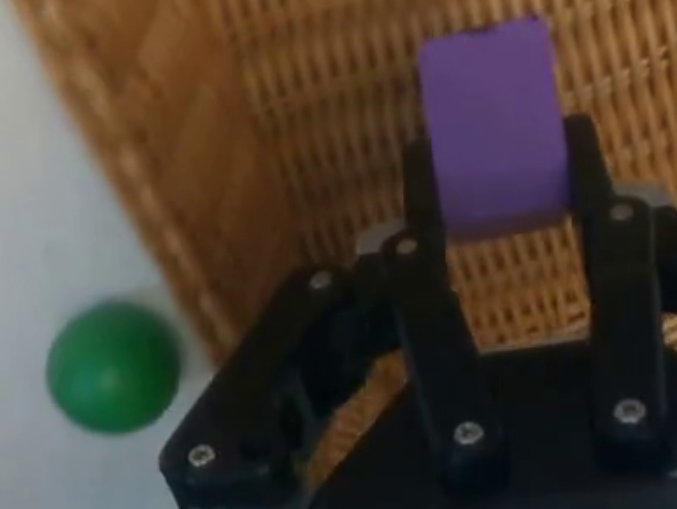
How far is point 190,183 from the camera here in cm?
28.3

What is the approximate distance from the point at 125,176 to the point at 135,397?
0.108 metres

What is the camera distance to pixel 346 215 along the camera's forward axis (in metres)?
0.338

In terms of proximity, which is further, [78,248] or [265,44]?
[78,248]

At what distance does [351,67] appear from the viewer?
31.1 cm

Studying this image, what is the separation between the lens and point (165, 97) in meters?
0.274

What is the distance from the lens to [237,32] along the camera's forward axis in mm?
303

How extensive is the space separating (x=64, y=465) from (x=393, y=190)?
0.188 metres

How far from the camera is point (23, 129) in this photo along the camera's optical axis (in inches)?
13.09

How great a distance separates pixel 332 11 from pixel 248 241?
6.8cm

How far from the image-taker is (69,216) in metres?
0.353

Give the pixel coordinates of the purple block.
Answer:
(491, 136)

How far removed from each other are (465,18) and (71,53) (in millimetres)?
113

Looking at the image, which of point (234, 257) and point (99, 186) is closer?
point (234, 257)

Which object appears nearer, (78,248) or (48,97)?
(48,97)

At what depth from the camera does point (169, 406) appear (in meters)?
0.404

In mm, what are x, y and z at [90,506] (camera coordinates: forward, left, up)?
(441, 104, -105)

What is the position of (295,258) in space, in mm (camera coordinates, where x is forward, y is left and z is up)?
(336, 14, -1)
